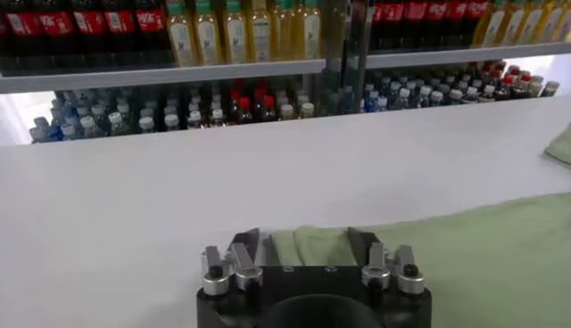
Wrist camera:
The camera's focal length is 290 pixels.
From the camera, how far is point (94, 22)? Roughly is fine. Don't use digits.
Seventy-two centimetres
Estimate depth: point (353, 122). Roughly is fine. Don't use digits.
Thirty-nine centimetres
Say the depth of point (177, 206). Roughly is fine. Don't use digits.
Twenty-six centimetres
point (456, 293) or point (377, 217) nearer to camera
Point (456, 293)
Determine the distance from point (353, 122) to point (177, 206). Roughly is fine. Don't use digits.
Twenty-five centimetres
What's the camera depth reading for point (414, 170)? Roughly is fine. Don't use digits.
Thirty-one centimetres
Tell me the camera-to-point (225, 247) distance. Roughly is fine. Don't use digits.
Twenty-three centimetres
